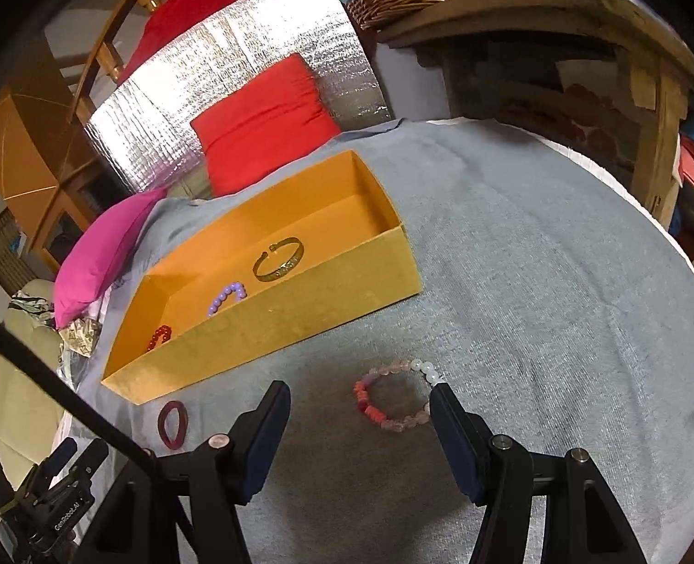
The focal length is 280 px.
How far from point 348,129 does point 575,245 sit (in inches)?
33.95

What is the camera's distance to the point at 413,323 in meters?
0.195

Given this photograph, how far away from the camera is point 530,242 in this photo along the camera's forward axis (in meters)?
0.198

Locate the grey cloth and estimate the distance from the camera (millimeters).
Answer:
[535, 264], 183 millimeters

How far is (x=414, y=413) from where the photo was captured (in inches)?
5.87

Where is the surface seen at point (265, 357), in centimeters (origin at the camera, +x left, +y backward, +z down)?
(6.9, -22.4, 6.2)

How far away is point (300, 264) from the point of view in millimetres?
286

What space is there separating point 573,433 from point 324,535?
155mm

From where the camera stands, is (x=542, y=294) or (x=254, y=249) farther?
(x=254, y=249)

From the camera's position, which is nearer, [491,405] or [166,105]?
[491,405]

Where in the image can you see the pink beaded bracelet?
(394,396)

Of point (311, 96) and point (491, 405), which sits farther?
point (311, 96)

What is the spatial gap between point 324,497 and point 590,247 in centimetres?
27.5

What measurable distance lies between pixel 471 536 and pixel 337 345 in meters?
0.159

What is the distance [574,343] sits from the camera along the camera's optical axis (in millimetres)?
133

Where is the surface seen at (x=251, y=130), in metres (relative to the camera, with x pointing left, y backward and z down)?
(0.273, -0.693, -0.439)

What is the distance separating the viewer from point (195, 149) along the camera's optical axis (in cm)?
82.4

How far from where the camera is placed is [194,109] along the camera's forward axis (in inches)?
28.26

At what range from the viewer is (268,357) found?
0.223 metres
